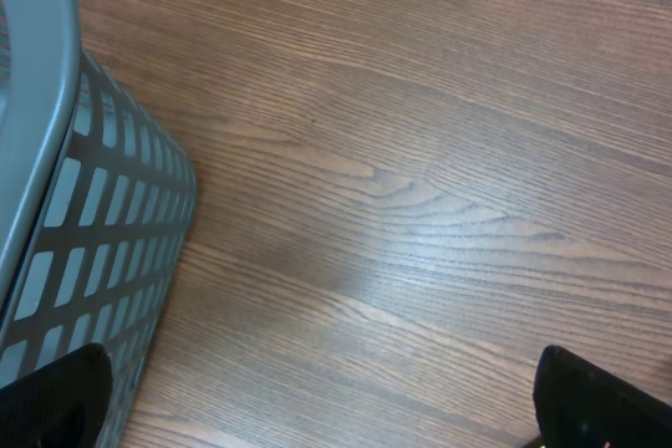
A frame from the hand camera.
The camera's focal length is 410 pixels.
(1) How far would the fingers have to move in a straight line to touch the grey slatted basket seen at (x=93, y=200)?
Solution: 14.1 cm
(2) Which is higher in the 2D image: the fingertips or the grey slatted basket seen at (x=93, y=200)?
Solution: the grey slatted basket seen at (x=93, y=200)
